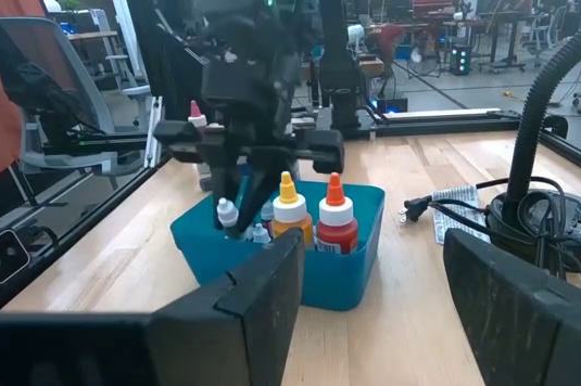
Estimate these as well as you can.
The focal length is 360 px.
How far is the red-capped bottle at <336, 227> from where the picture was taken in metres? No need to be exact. Seen from the camera, the red-capped bottle at <336, 227> lies at a depth of 0.27 metres.
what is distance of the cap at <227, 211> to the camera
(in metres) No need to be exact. In camera coordinates, the cap at <227, 211> has a depth of 0.30 metres.
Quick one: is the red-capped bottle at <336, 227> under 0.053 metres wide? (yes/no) yes
